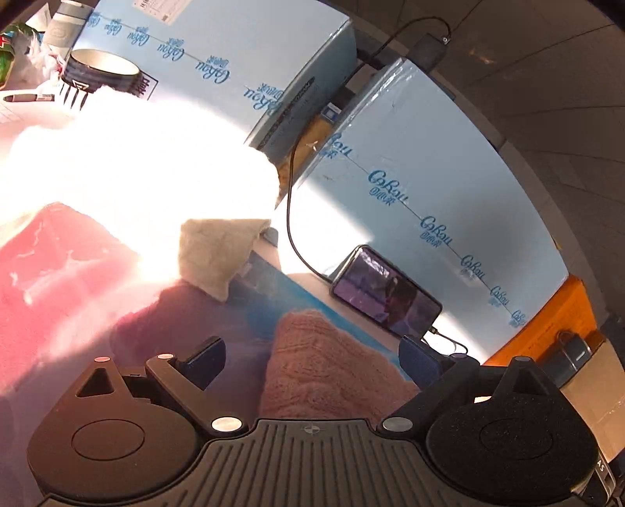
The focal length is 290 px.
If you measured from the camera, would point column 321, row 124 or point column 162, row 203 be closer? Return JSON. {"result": "point column 162, row 203"}
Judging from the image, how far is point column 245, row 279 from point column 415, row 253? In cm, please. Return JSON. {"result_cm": 21.8}
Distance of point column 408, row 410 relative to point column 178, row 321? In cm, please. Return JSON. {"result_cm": 15.4}
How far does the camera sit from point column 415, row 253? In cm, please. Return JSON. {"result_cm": 35.9}
